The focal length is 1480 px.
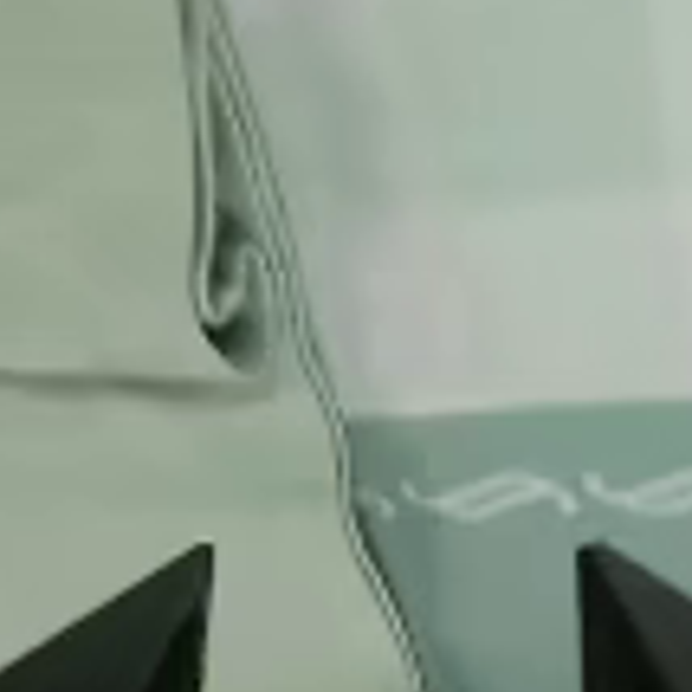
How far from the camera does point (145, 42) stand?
293 mm

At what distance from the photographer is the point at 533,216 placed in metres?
0.288

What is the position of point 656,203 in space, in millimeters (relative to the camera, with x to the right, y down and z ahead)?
(59, -27, 278)

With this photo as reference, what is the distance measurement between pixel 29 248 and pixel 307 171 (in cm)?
7.0

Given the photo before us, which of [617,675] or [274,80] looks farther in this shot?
[274,80]

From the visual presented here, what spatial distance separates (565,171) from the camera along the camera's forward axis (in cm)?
28.0

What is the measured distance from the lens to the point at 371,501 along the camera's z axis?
336 mm

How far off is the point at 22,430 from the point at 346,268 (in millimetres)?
99

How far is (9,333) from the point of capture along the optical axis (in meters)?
0.341

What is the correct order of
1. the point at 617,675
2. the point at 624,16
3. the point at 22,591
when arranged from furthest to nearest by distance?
the point at 22,591 > the point at 624,16 > the point at 617,675

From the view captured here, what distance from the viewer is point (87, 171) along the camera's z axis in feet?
1.028

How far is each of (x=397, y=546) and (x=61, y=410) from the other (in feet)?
0.279

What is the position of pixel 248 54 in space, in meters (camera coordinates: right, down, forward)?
(-0.019, -0.057, 0.288)

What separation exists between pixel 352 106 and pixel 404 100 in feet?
0.035

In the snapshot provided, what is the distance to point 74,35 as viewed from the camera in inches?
11.71

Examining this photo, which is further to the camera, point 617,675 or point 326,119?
point 326,119

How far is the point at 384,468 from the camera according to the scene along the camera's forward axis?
1.083 ft

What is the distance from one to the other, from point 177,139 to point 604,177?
0.287 ft

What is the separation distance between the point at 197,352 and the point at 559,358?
0.264 feet

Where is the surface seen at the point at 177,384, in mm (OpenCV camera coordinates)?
(-38, 9, 335)

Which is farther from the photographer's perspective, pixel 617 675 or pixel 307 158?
pixel 307 158

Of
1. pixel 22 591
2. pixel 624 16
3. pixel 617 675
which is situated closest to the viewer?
pixel 617 675

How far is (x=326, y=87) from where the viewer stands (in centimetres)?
28.6
